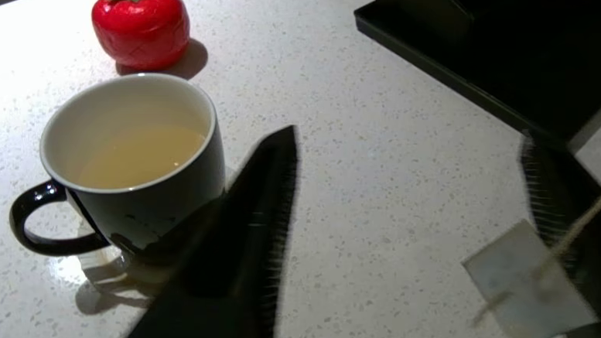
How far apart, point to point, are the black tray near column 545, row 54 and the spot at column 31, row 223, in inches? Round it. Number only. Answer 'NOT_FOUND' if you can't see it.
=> 18
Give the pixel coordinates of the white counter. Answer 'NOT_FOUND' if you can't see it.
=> column 374, row 117
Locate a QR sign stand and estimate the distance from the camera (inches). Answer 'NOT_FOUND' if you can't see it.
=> NOT_FOUND
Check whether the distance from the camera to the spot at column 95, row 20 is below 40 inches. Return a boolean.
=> true
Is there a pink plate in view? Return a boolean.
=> false
